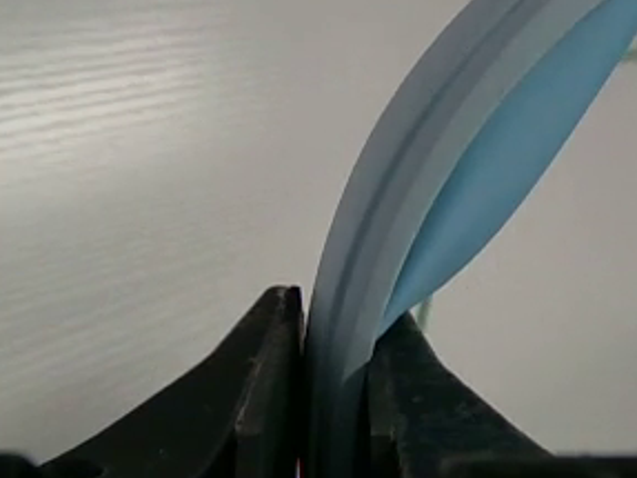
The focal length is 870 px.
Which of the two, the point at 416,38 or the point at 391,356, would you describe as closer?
the point at 391,356

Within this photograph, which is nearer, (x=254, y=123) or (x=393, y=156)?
(x=393, y=156)

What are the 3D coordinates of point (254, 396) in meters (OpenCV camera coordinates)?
(-0.007, 0.017, 0.097)

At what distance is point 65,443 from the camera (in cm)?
30.1

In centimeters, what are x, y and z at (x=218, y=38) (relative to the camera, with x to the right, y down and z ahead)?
(-4.1, -8.2, 35.8)

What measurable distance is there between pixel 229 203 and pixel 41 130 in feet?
0.252

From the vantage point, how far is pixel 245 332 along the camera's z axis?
122 mm

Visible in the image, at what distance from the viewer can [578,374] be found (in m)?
0.443

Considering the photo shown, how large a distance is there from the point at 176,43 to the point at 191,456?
0.288 meters

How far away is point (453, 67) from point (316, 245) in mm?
254

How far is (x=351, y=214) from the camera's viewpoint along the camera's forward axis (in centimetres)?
12.2

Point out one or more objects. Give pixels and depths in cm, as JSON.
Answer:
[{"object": "light-blue headband", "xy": [540, 1], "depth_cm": 11.4}]

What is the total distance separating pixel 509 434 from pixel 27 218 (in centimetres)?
25.2

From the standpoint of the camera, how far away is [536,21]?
11.2 centimetres

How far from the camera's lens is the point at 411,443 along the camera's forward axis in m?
0.081

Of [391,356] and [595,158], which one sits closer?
[391,356]

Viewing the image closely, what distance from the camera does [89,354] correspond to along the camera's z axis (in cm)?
31.0

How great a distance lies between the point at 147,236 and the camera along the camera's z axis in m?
0.328
